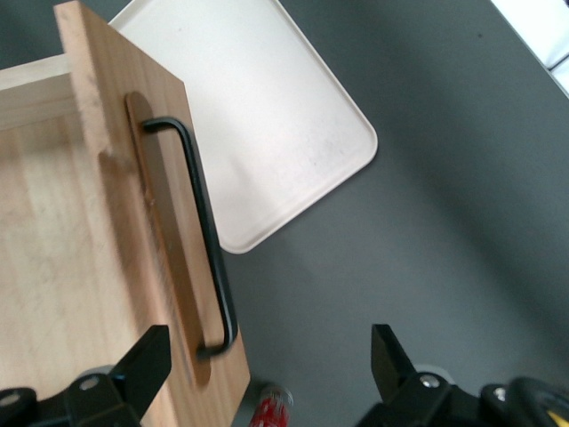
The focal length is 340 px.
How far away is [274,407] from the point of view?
0.47 metres

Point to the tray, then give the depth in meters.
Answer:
(268, 133), 0.483 meters

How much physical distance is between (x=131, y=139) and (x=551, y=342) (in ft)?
1.86

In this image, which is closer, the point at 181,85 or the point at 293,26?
the point at 181,85

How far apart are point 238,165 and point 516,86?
1.251 feet

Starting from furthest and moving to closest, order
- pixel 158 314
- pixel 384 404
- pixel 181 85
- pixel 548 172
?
pixel 548 172, pixel 181 85, pixel 158 314, pixel 384 404

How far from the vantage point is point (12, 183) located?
0.28 meters

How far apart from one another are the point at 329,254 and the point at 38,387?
35.0cm

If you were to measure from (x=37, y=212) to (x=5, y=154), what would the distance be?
5.4 centimetres

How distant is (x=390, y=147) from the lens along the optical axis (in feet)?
1.52

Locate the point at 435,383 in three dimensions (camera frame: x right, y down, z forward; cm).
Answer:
(4.0, 4.7, 9.3)

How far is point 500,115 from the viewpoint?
17.40 inches

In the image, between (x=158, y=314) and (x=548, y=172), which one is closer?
(x=158, y=314)

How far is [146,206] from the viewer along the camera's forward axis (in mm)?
191

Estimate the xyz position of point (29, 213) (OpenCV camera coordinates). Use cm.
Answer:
(-21.4, -0.1, 28.1)

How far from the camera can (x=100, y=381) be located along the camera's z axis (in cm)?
10.0

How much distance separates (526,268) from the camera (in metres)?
0.46

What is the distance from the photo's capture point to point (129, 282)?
17.2cm
